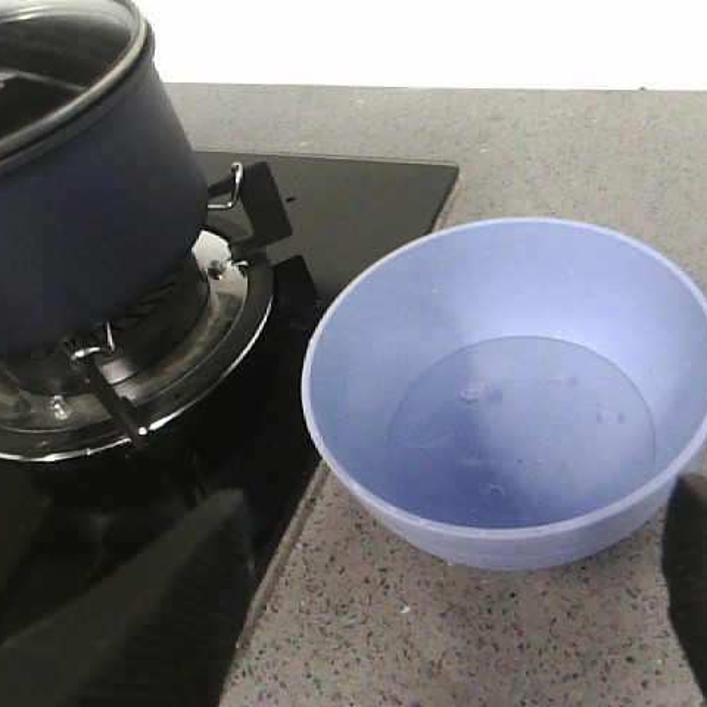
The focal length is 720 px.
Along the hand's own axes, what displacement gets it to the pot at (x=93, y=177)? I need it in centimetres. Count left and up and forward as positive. 13.4, 3.2, 17.7
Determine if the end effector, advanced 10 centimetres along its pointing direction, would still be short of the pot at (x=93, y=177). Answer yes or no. Yes.
